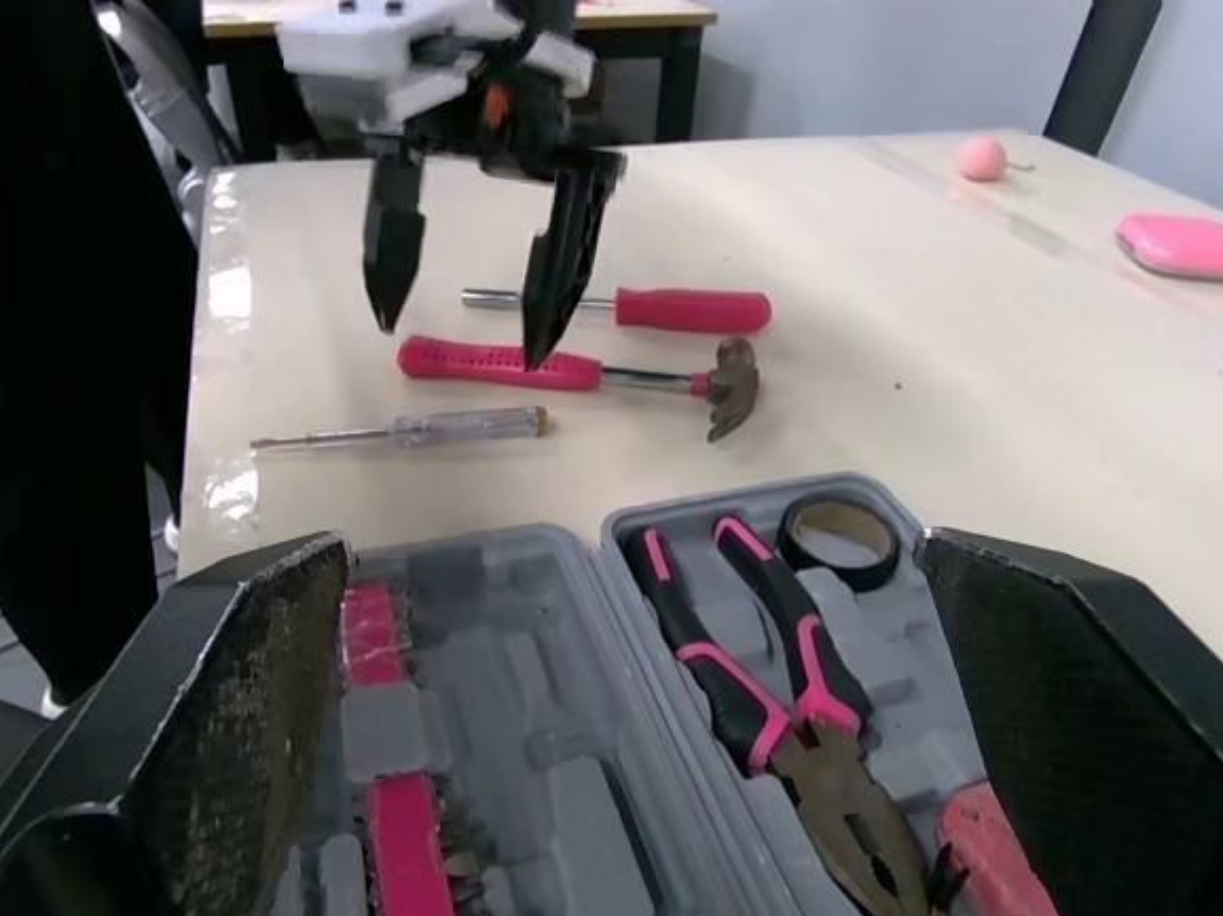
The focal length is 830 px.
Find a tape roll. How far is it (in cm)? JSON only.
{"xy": [819, 517], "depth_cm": 31.2}
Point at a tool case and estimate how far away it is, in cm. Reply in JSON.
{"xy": [661, 887], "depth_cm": 20.8}
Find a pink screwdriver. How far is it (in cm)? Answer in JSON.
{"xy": [716, 312], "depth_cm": 44.6}
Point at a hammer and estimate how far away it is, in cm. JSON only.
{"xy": [731, 386], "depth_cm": 38.6}
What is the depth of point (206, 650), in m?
0.065
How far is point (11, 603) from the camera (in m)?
0.836
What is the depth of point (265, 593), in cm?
7.5
